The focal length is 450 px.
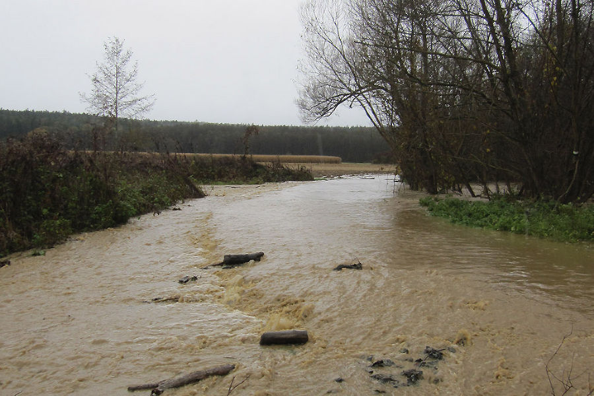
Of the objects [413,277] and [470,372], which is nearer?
[470,372]

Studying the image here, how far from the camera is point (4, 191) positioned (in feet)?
26.5

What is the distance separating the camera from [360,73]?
15742 millimetres

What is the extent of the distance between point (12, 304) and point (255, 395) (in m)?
3.43

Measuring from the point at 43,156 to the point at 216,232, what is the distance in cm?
373

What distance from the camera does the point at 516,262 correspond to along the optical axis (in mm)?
5930

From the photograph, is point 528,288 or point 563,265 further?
point 563,265

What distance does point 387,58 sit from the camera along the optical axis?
1096 centimetres

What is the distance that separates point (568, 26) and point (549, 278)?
6.77m

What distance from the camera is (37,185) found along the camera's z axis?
8.61 metres

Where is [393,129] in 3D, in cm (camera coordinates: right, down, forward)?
(366, -261, 1708)

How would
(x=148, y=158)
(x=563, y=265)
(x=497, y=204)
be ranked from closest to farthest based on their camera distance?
(x=563, y=265) < (x=497, y=204) < (x=148, y=158)

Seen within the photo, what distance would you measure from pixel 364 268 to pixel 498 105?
6889mm

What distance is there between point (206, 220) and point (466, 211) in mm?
6035

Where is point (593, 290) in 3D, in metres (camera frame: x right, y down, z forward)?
(3.04, 0.95, 4.63)

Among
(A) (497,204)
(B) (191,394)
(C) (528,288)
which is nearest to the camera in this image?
(B) (191,394)

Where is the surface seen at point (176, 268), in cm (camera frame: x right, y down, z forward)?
(-166, 98, 621)

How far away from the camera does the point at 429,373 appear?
9.95 feet

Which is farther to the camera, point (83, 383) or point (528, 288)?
point (528, 288)

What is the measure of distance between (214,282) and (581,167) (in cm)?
809

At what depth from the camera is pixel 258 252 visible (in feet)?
22.1

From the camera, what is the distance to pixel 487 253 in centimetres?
648

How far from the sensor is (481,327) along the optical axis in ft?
12.3
